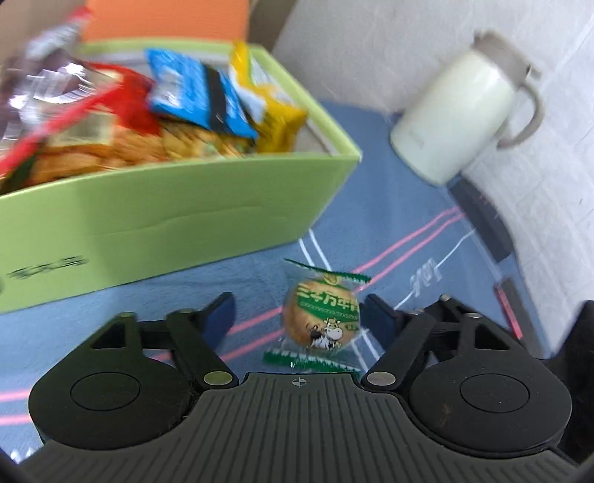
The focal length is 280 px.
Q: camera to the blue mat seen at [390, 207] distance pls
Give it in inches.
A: Maybe 12.1in.
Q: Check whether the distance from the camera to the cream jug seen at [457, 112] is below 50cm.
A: Yep
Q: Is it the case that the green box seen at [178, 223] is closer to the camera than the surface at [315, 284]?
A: Yep
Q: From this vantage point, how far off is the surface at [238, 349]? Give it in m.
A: The camera is 0.152m from the surface at [238, 349].
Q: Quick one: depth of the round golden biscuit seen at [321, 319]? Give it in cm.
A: 15.8cm.
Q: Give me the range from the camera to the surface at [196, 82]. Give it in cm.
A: Close to 14.7cm.
